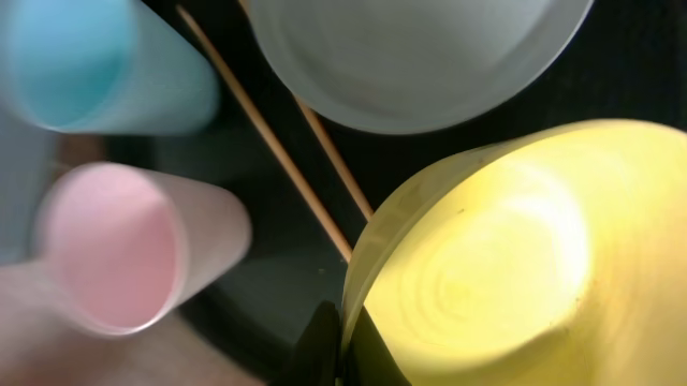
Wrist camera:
> What depth would a depth sensor at the camera report for the spot at pixel (83, 77)? (in cm)
19.3
> Can you tell how far the spot at pixel (54, 26) is from the camera? (in cm)
17.6
> Let me know the depth of the spot at pixel (149, 309). (in cm)
16.5
